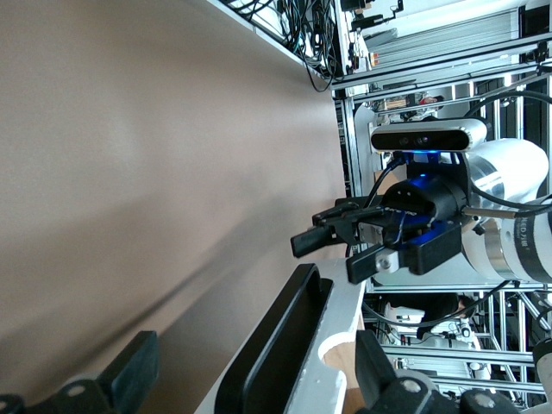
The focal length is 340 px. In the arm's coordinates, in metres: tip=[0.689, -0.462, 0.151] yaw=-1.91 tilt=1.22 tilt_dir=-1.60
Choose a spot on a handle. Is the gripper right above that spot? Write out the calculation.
Handle: at (276, 346)
Where the gripper would land: (43, 325)
Error right in the image ≈ 0.043 m
Error up in the image ≈ -0.013 m
Image right, in the arm's axes = (cos(yaw), sin(yaw)) = (cos(-1.91), sin(-1.91)) = (-0.333, -0.943)
Image up, in the arm's axes = (-sin(yaw), cos(yaw)) = (0.943, -0.333)
Move = error right × image right + error up × image up = 0.043 × (-0.333, -0.943) + (-0.013) × (0.943, -0.333) = (-0.027, -0.036) m
Goal = tip + move = (0.689, -0.462) + (-0.027, -0.036) = (0.662, -0.498) m
Distance to move = √((-0.027)² + (-0.036)²) = 0.045 m
Lined up (within 0.02 m)? 0.045 ≥ 0.02, so no
